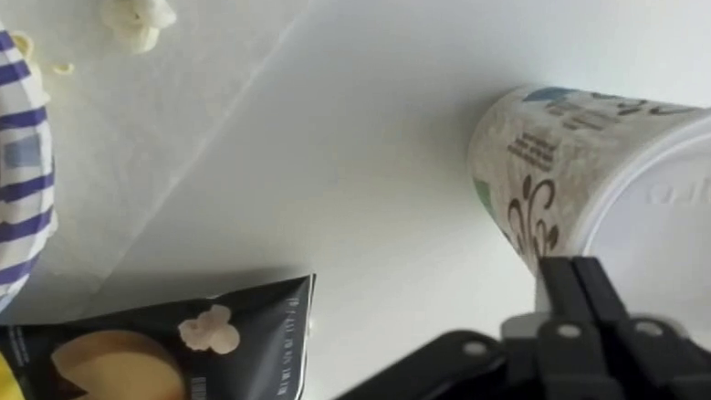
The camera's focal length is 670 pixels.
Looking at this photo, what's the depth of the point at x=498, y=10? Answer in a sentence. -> The point at x=498, y=10 appears at a camera distance of 25.8 centimetres.
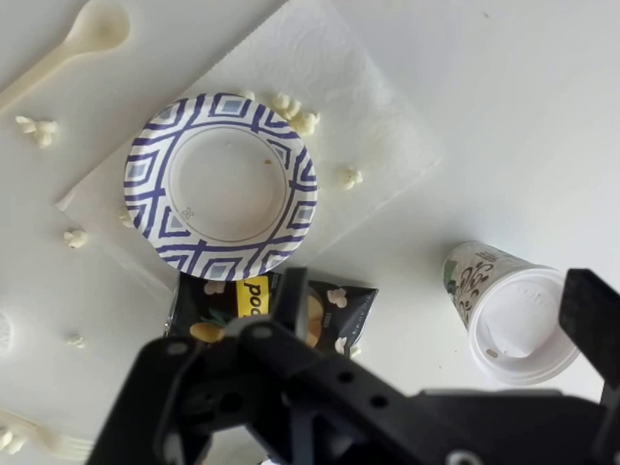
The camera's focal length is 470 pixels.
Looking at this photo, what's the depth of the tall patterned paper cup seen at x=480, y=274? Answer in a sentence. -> The tall patterned paper cup seen at x=480, y=274 appears at a camera distance of 36.3 centimetres.
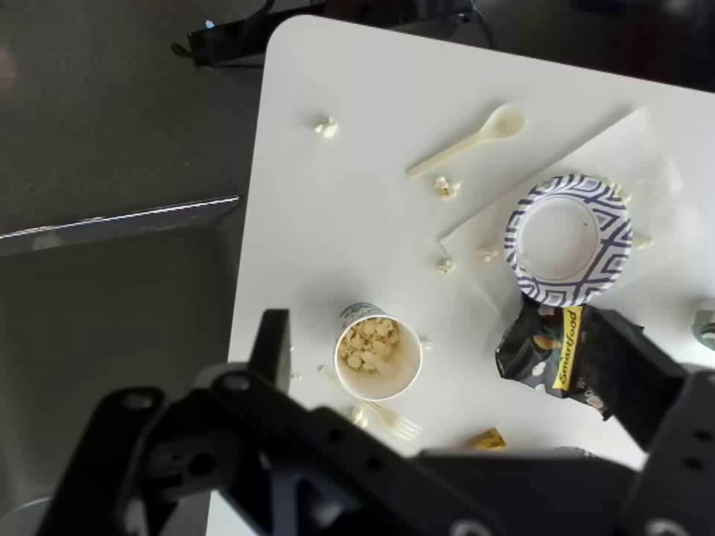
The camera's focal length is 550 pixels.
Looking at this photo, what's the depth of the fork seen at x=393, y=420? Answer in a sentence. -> The fork seen at x=393, y=420 appears at a camera distance of 67.3 centimetres.
